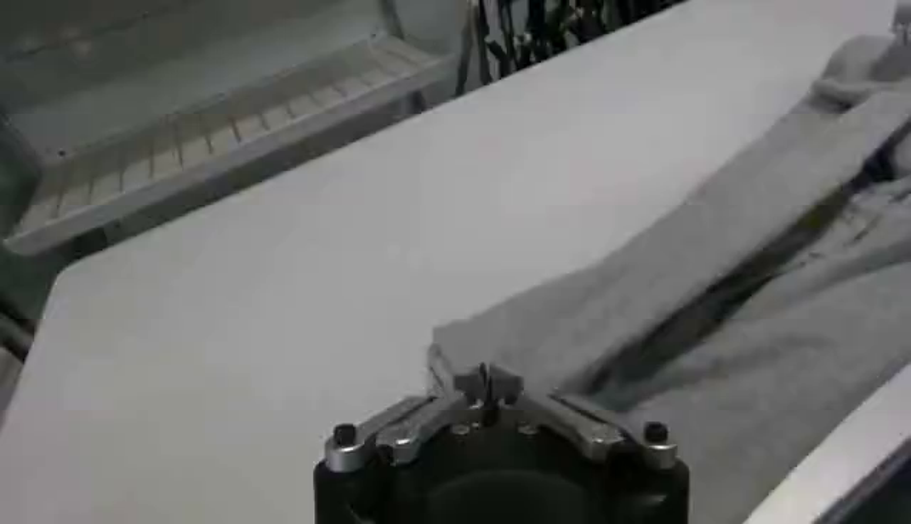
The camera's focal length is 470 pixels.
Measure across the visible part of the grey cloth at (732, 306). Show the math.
True span ≈ 18.2 cm
Opposite edges: (669, 215), (823, 436)
Span in pixels = √((823 - 669)² + (436 - 215)²) = 269 px
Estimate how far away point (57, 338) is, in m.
0.442
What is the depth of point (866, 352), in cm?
26.2
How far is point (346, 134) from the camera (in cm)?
133.2
